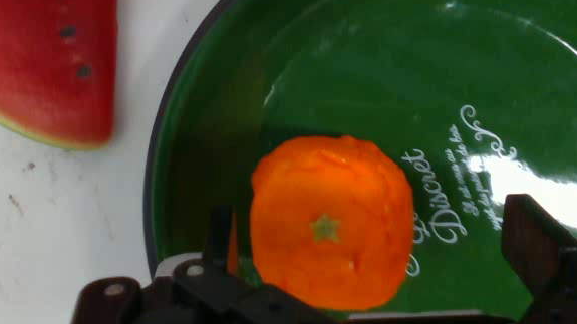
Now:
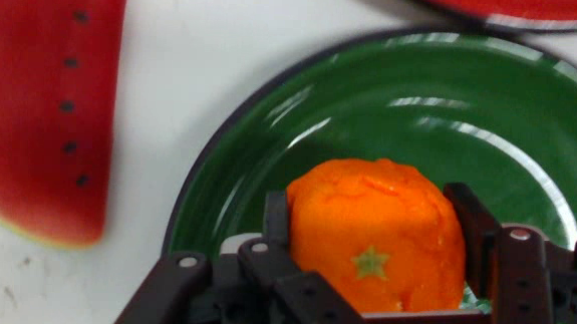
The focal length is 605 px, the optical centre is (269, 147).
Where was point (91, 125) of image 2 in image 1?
[92, 8]
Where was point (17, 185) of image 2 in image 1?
[11, 74]
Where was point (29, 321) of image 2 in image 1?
[38, 230]
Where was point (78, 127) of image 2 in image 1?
[77, 10]
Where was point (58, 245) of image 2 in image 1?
[62, 144]
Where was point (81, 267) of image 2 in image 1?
[91, 171]
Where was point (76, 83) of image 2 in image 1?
out of view
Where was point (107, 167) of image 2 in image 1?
[113, 57]
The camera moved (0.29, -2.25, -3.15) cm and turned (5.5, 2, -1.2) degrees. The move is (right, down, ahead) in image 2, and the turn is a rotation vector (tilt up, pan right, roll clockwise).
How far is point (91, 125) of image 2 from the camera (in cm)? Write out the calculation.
In image 1: (92, 8)
Lens distortion: small
Corrected for the turn = (92, 8) rotated by (-5.5, -2, 1.2) degrees = (74, 63)
Parallax in y = 63 − 125 = -62 px
Pixels from centre = 63 − 147 = -84 px
Depth = (focal length × move down − pixels from centre × move ahead) / parallax = (605 × (-2.25) − (-84) × (-3.15)) / (-62) = (-1361.25 − 264.6) / (-62) = -1625.85 / (-62) = 26.2 cm
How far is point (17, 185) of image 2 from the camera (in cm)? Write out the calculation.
In image 1: (11, 74)
Lens distortion: small
Corrected for the turn = (11, 74) rotated by (-5.5, -2, 1.2) degrees = (-11, 126)
Parallax in y = 126 − 185 = -59 px
Pixels from centre = 126 − 147 = -21 px
Depth = (focal length × move down − pixels from centre × move ahead) / parallax = (605 × (-2.25) − (-21) × (-3.15)) / (-59) = (-1361.25 − 66.15) / (-59) = -1427.4 / (-59) = 24.2 cm
